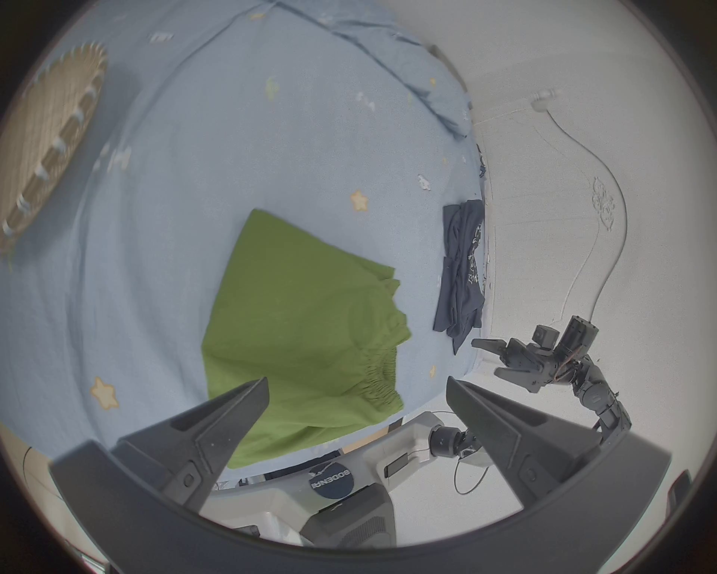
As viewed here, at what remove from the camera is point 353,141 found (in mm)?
286

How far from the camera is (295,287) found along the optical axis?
21.3cm

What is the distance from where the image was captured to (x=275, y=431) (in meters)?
0.164

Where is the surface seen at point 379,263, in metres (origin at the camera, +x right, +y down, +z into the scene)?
(0.036, -0.040, 0.323)

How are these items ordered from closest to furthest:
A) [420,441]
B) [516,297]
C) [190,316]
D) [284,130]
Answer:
[190,316], [284,130], [420,441], [516,297]

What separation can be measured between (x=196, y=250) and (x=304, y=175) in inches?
6.48

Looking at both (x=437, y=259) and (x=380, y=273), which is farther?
(x=437, y=259)

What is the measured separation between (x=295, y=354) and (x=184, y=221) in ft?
0.622

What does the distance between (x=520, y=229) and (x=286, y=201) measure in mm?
914

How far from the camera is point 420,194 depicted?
415 mm

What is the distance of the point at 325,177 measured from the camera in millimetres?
255

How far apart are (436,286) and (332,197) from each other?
1.090ft

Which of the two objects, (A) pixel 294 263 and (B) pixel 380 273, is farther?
(B) pixel 380 273

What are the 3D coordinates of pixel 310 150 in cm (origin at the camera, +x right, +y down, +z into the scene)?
(-6.9, -19.5, 23.7)

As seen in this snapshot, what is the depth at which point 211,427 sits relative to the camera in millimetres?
44

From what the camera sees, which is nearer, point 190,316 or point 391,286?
point 190,316

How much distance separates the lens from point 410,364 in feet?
1.320

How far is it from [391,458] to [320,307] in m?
0.391

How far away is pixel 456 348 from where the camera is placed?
1.837 feet

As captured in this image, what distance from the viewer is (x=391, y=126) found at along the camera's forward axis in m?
0.351

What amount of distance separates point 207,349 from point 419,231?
42.5cm

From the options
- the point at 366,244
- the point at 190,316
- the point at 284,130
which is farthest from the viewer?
the point at 366,244

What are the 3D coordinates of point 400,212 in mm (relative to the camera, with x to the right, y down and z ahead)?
(83, -149, 367)
